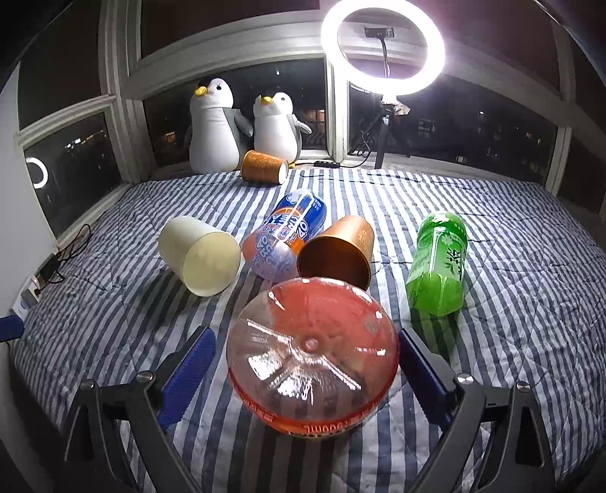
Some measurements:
**Report the depth value at the copper cup seen at (335, 254). (in m)**
0.225

**Could you estimate how far the orange bottle seen at (313, 357) is from the camera (m)?**
0.094

**Which has the larger depth value, the spot at pixel (433, 361) or the spot at pixel (380, 213)?**
spot at pixel (380, 213)

**Estimate how far the copper cup seen at (335, 254) lies from the spot at pixel (433, 361) in the physical scene. (in m)**
0.158

**How far away does the spot at pixel (497, 189) sit from the point where this was shot (m)?**
0.429

**i need the depth for the spot at pixel (228, 151)
(in m)**
0.537

**i need the depth for the spot at pixel (261, 356)
(in m)**
0.096

